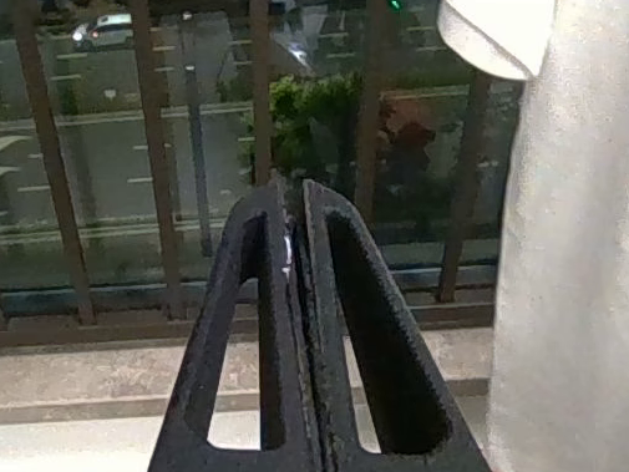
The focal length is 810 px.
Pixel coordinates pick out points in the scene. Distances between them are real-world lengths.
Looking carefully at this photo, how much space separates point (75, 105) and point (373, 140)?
1.226 ft

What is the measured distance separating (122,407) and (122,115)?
1.353ft

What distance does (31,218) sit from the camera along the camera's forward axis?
106.5cm

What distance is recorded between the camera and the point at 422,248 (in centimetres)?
117.4

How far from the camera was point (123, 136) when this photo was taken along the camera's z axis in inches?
39.47

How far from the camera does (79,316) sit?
45.03 inches

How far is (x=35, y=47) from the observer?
0.907m

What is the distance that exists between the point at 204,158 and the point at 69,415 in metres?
0.413

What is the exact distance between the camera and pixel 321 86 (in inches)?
39.05

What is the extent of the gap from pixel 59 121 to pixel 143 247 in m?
0.226

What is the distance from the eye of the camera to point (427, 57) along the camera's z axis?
0.981 meters

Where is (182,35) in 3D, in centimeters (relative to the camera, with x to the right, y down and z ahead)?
(-15.5, -23.2, 92.8)

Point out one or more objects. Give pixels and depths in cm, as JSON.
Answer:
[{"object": "dark balcony railing", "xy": [18, 97], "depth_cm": 94.8}]

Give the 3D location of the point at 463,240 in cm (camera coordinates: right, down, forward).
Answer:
(20.3, 0.7, 116.4)

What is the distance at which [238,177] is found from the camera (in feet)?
3.464
